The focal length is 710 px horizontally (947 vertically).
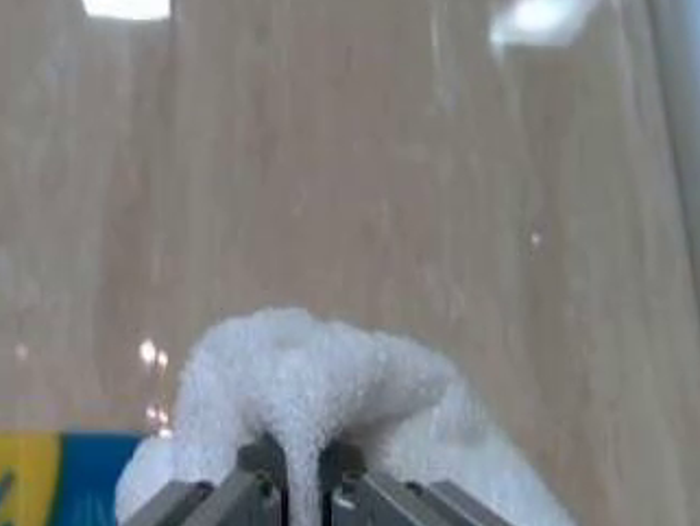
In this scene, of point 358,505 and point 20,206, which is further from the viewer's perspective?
point 20,206

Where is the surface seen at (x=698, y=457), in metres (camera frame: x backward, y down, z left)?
(-0.348, 0.067, -0.159)

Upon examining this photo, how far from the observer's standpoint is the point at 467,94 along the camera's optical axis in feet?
1.227

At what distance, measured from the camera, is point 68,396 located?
12.02 inches

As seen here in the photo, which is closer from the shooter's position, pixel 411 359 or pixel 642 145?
pixel 411 359

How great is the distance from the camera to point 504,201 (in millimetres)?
362

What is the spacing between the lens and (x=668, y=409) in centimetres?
35.1

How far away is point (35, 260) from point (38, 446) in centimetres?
6.7

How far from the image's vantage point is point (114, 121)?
34.1 cm

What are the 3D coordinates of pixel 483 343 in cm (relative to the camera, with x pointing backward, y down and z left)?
(-34.3, 2.8, -6.1)

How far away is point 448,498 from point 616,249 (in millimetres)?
226

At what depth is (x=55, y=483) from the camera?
11.45 inches

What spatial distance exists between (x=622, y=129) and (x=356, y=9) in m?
0.146

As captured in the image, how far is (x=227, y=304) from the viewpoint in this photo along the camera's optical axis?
12.98 inches

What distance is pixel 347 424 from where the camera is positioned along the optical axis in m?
0.211

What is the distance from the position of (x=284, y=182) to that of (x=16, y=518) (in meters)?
0.167

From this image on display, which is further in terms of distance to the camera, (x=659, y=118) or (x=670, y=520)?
(x=659, y=118)

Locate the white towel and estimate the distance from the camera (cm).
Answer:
[312, 387], 20.7 cm
